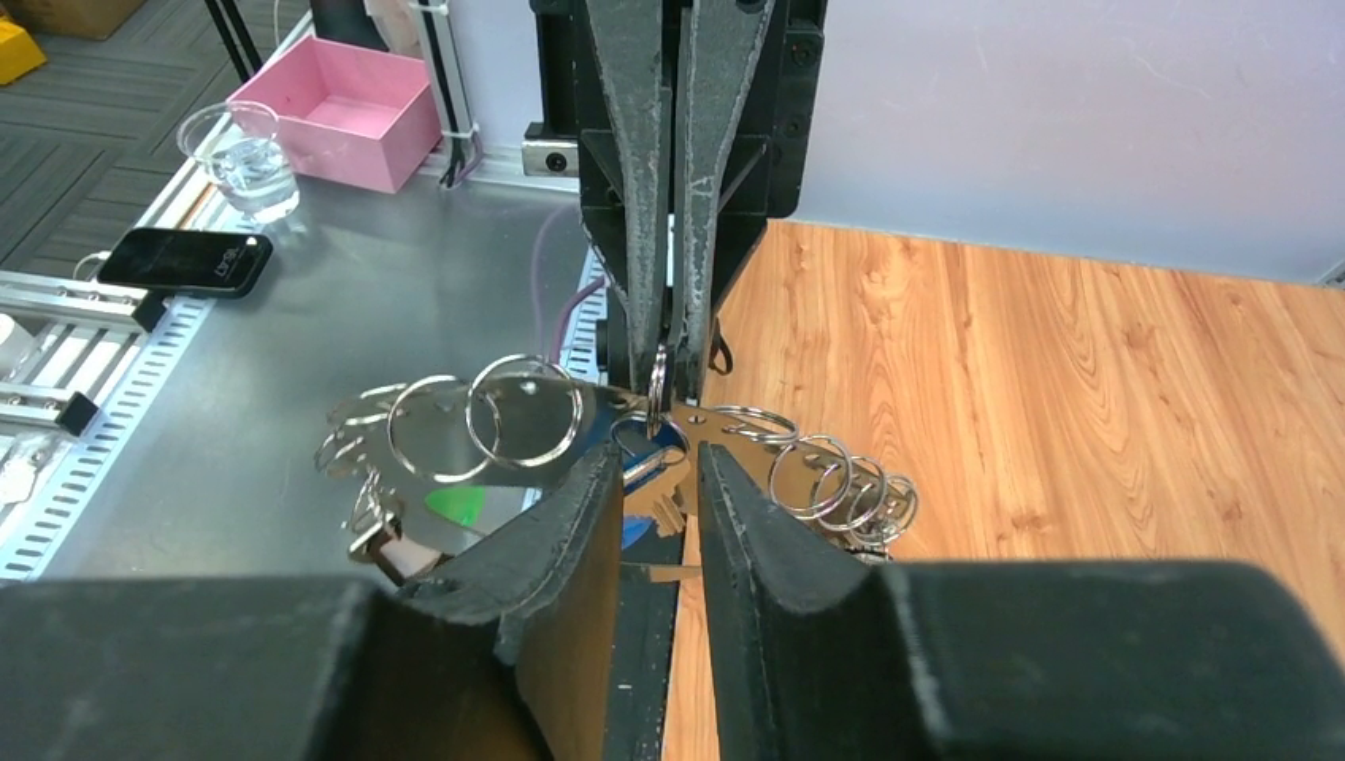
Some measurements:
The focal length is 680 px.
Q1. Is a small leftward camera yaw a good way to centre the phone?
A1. yes

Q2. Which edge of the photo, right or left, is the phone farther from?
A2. right

